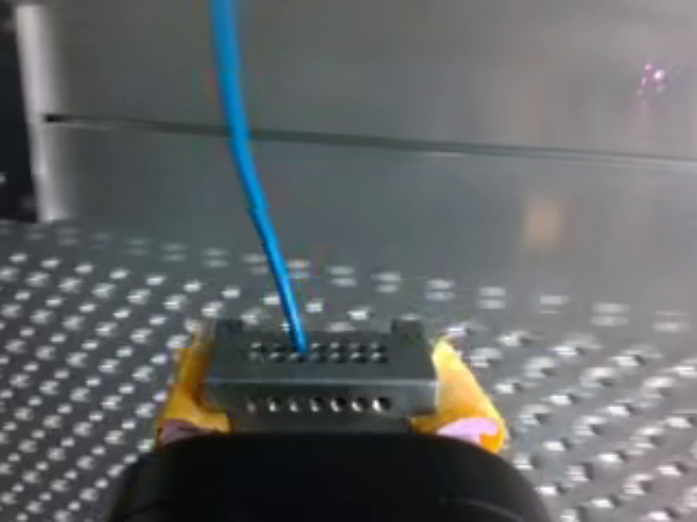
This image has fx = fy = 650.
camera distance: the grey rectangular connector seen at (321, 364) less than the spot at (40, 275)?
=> yes
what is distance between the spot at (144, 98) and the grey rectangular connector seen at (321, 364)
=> 20.2 cm
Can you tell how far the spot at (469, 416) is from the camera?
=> 11.3 cm
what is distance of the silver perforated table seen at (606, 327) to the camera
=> 24.2 cm
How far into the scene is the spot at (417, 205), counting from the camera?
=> 25.3 cm
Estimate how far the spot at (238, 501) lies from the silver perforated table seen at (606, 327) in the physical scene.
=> 19.9 cm
